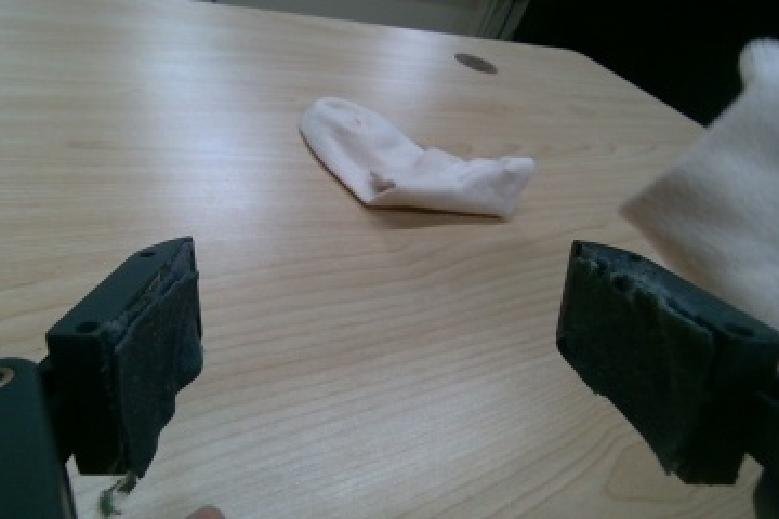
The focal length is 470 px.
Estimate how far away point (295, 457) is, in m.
0.146
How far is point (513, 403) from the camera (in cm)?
18.2
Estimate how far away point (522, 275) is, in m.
0.243
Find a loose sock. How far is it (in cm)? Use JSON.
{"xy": [410, 167], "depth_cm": 28.3}
